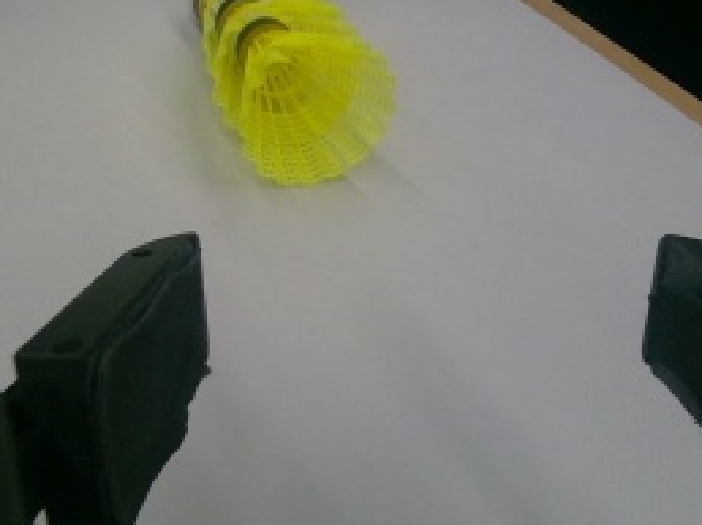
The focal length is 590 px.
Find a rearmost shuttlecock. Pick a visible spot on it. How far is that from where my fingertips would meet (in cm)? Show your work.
Where the fingertips would meet: pixel (421, 262), depth ~ 11.2 cm
Rearmost shuttlecock: pixel (306, 82), depth ~ 24.6 cm
Forward = object depth - fingertip depth = 24.6 - 11.2 = 13.4 cm
Right of the fingertips ~ -3.7 cm
Down from the fingertips ~ -6.7 cm
Total distance = sqrt(forward**2 + right**2 + down**2) = sqrt(13.4**2 + (-3.7)**2 + (-6.7)**2) = 15.4 cm
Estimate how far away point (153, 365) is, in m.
0.075
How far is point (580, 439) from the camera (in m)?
0.198
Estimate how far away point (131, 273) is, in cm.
8.1
